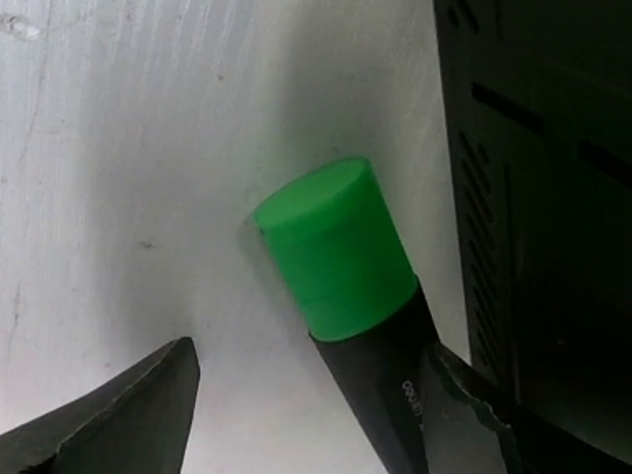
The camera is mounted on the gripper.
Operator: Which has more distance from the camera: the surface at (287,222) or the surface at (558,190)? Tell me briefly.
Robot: The surface at (287,222), by depth.
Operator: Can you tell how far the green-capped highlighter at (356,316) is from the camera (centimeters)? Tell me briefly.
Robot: That's 13.5 cm.
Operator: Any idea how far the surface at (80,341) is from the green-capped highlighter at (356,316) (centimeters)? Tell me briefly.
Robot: That's roughly 6.1 cm.
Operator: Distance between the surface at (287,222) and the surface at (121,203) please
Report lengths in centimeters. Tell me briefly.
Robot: Estimated: 3.4 cm.
